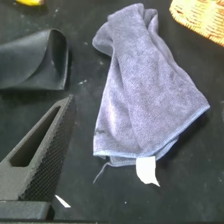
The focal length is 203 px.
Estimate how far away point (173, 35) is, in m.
0.267
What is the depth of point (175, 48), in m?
0.263
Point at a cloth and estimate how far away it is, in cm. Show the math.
Position in the image: (141, 99)
Edges: (103, 95), (202, 94)
Size in the image = √((202 − 103)² + (95 − 94)²) = 99 px
Actual size ≈ 11.4 cm
Distance = focal length × actual size ÷ size in the image = 203 × 11.4 ÷ 99 = 23.4 cm
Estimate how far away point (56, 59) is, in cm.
25.1
